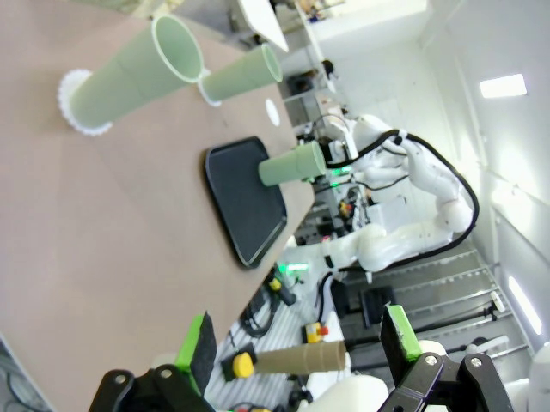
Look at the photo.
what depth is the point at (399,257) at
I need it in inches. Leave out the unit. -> 40.5
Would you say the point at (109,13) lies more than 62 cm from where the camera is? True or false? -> false
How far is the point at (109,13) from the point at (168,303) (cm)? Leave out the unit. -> 47.9
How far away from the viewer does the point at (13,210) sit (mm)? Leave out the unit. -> 232
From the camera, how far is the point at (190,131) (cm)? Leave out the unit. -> 56.6
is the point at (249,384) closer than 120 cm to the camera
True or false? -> true
